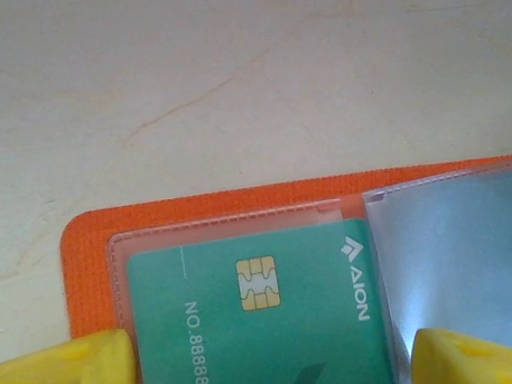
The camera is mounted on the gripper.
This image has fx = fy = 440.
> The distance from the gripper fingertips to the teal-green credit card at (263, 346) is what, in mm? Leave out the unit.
3
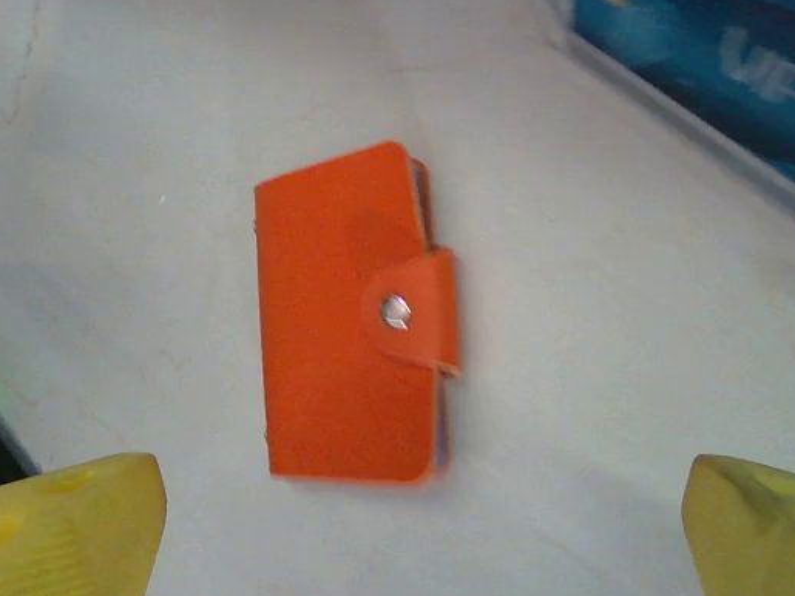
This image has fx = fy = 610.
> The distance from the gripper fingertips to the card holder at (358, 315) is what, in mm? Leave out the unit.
96
